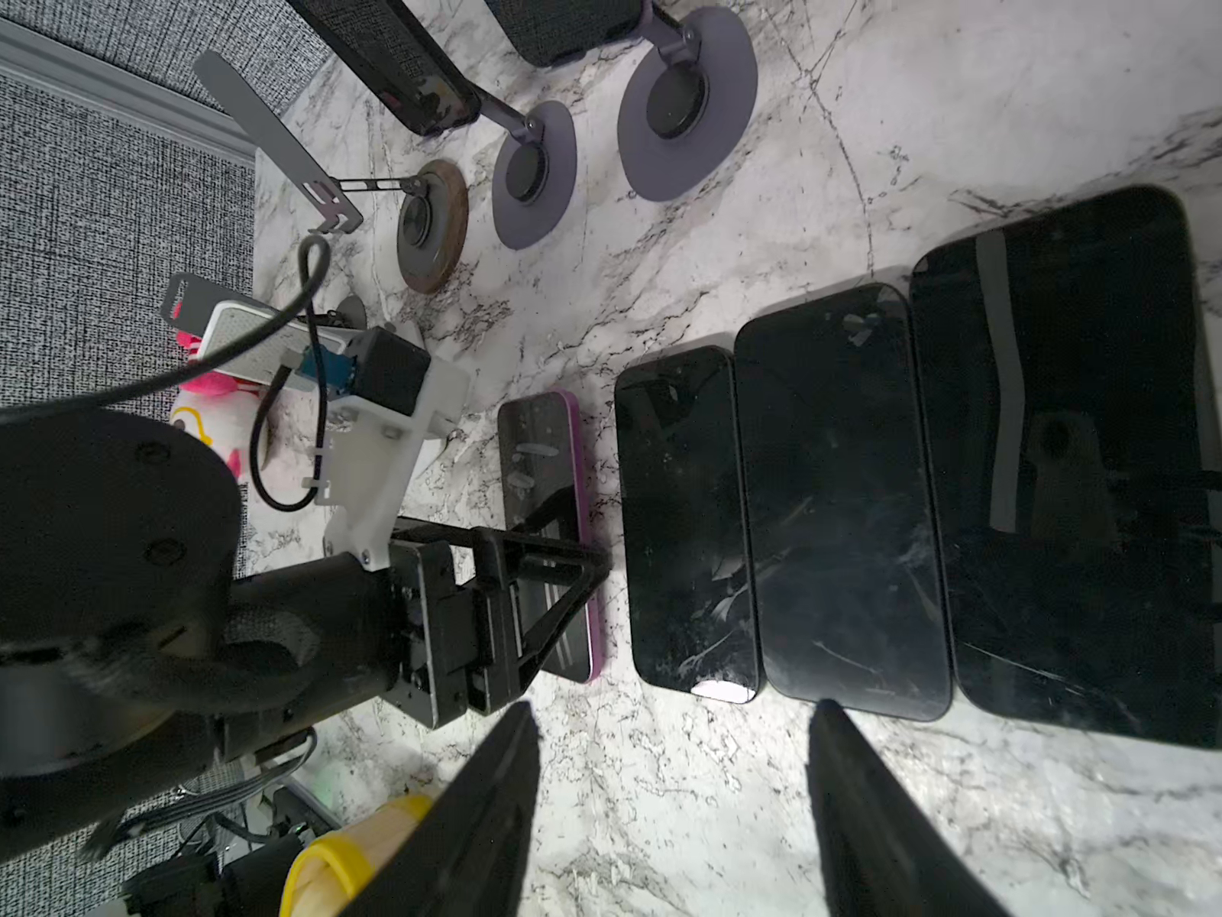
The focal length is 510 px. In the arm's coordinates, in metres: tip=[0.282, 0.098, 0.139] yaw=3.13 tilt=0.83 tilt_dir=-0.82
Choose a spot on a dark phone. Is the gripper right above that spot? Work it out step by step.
Dark phone: at (839, 513)
Spot straight below the gripper: (854, 611)
Error right in the picture ≈ -0.003 m
Error up in the picture ≈ 0.033 m
Picture right, in the arm's axes = (cos(yaw), sin(yaw)) = (cos(3.13), sin(3.13)) = (-1.000, 0.012)
Picture up, in the arm's axes = (-sin(yaw), cos(yaw)) = (-0.012, -1.000)
Move = error right × picture right + error up × picture up = -0.003 × (-1.000, 0.012) + 0.033 × (-0.012, -1.000) = (0.003, -0.033) m
New position = tip + move = (0.282, 0.098) + (0.003, -0.033) = (0.285, 0.065) m
Length of the move = √(0.003² + (-0.033)²) = 0.033 m
Lined up (within 0.02 m)? 0.033 ≥ 0.02, so no
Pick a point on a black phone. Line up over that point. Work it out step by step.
Black phone: at (554, 30)
Spot straight below the gripper: (854, 611)
Error right in the picture ≈ -0.094 m
Error up in the picture ≈ 0.220 m
Picture right, in the arm's axes = (cos(yaw), sin(yaw)) = (cos(3.13), sin(3.13)) = (-1.000, 0.012)
Picture up, in the arm's axes = (-sin(yaw), cos(yaw)) = (-0.012, -1.000)
Move = error right × picture right + error up × picture up = -0.094 × (-1.000, 0.012) + 0.220 × (-0.012, -1.000) = (0.091, -0.221) m
New position = tip + move = (0.282, 0.098) + (0.091, -0.221) = (0.373, -0.123) m
Length of the move = √(0.091² + (-0.221)²) = 0.239 m
Already lined up (within 0.02 m)? 0.239 ≥ 0.02, so no
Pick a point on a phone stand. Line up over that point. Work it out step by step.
Phone stand: at (686, 106)
Spot straight below the gripper: (854, 611)
Error right in the picture ≈ -0.070 m
Error up in the picture ≈ 0.215 m
Picture right, in the arm's axes = (cos(yaw), sin(yaw)) = (cos(3.13), sin(3.13)) = (-1.000, 0.012)
Picture up, in the arm's axes = (-sin(yaw), cos(yaw)) = (-0.012, -1.000)
Move = error right × picture right + error up × picture up = -0.070 × (-1.000, 0.012) + 0.215 × (-0.012, -1.000) = (0.067, -0.216) m
New position = tip + move = (0.282, 0.098) + (0.067, -0.216) = (0.349, -0.118) m
Length of the move = √(0.067² + (-0.216)²) = 0.226 m
Already lined up (within 0.02 m)? 0.226 ≥ 0.02, so no
